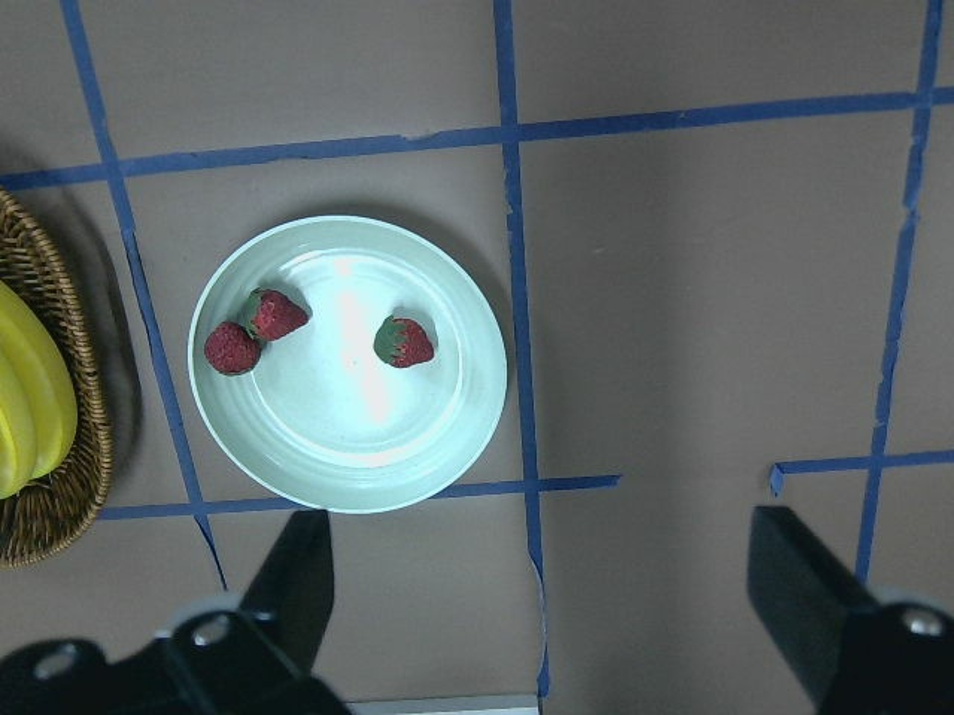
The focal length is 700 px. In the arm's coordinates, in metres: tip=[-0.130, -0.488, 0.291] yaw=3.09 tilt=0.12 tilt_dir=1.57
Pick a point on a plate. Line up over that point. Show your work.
Plate: at (333, 428)
Where the gripper would land: (513, 267)
Error right in the image ≈ -0.121 m
Error up in the image ≈ -0.105 m
Image right, in the arm's axes = (cos(yaw), sin(yaw)) = (cos(3.09), sin(3.09)) = (-0.999, 0.052)
Image up, in the arm's axes = (-sin(yaw), cos(yaw)) = (-0.052, -0.999)
Move = error right × image right + error up × image up = -0.121 × (-0.999, 0.052) + (-0.105) × (-0.052, -0.999) = (0.126, 0.099) m
New position = tip + move = (-0.130, -0.488) + (0.126, 0.099) = (-0.004, -0.389) m
Distance to move = √(0.126² + 0.099²) = 0.160 m
Lined up to begin with (within 0.02 m)? 0.160 ≥ 0.02, so no
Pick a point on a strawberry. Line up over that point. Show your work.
Strawberry: at (403, 343)
Where the gripper would land: (513, 267)
Error right in the image ≈ -0.066 m
Error up in the image ≈ -0.037 m
Image right, in the arm's axes = (cos(yaw), sin(yaw)) = (cos(3.09), sin(3.09)) = (-0.999, 0.052)
Image up, in the arm's axes = (-sin(yaw), cos(yaw)) = (-0.052, -0.999)
Move = error right × image right + error up × image up = -0.066 × (-0.999, 0.052) + (-0.037) × (-0.052, -0.999) = (0.068, 0.034) m
New position = tip + move = (-0.130, -0.488) + (0.068, 0.034) = (-0.062, -0.454) m
Distance to move = √(0.068² + 0.034²) = 0.076 m
Lined up to begin with (within 0.02 m)? 0.076 ≥ 0.02, so no
